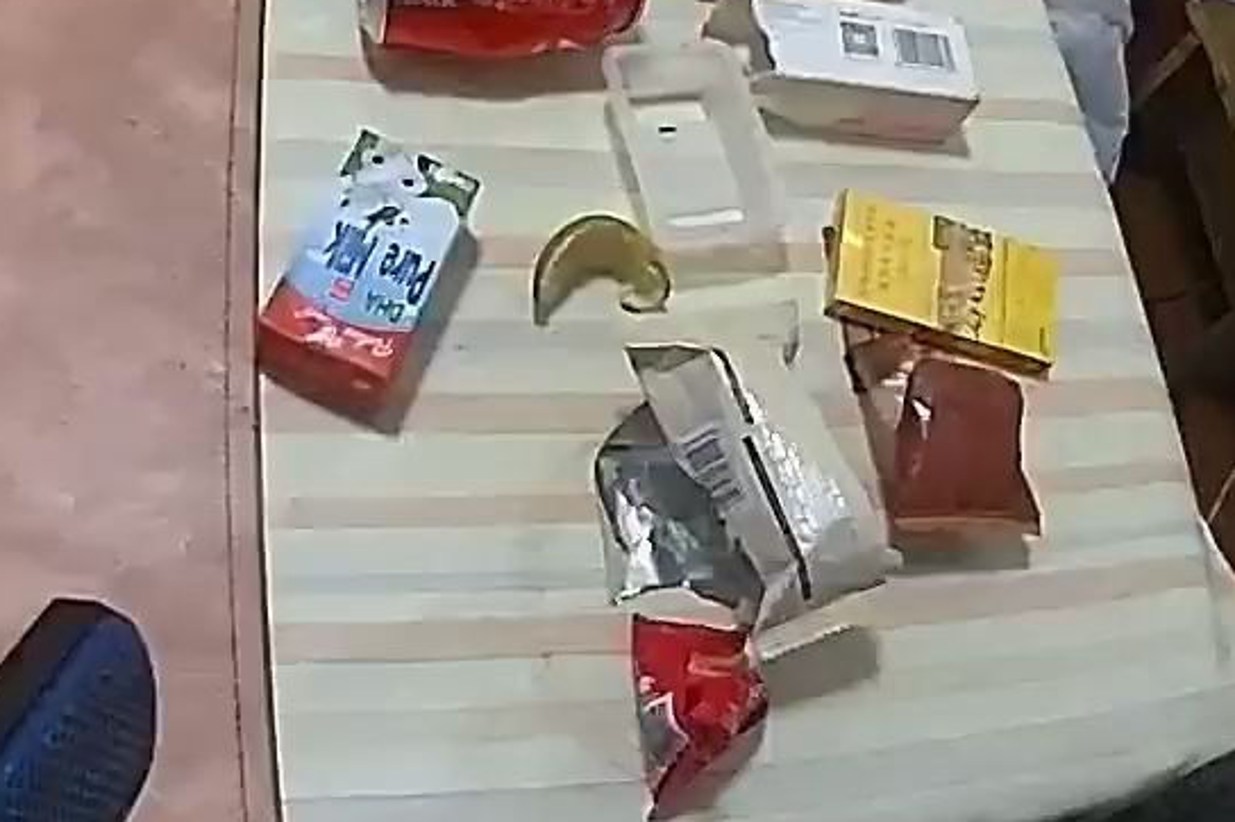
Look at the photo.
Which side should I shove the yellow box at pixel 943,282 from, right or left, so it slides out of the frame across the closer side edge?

left

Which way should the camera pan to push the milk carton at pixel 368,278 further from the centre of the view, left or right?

right

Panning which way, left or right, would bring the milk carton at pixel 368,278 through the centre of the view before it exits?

left

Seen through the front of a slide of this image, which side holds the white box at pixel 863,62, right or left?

right

